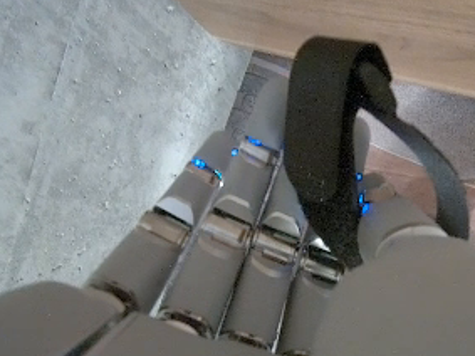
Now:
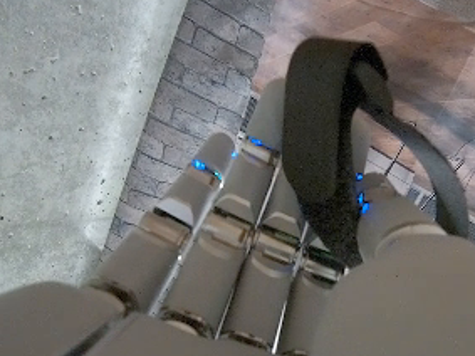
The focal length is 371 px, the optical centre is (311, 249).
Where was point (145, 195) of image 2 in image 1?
out of view
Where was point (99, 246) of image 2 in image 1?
out of view
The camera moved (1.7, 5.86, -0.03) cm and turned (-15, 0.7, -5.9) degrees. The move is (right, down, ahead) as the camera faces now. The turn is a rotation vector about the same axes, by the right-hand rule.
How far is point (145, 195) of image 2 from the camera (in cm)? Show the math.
Match in image 1: out of view, so can't triangulate
Depth ~ 55.3 cm
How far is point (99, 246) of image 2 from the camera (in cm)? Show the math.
Match in image 1: out of view, so can't triangulate
Depth ~ 60.9 cm
